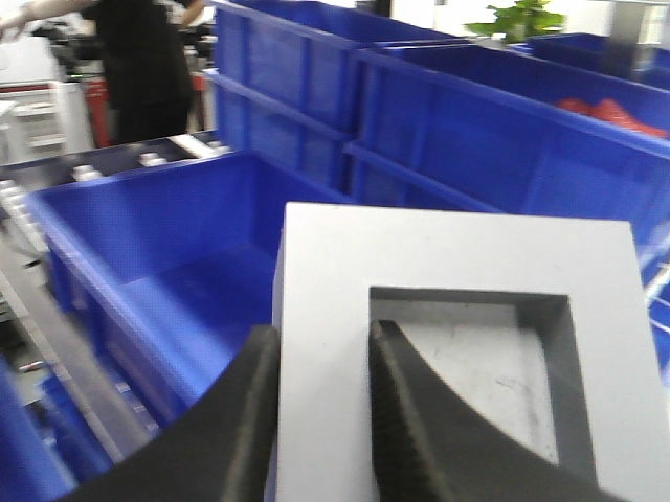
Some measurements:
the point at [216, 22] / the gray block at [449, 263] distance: 44 inches
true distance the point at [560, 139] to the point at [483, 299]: 23 inches
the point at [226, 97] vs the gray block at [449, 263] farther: The point at [226, 97]
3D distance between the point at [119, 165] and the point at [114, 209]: 19 inches
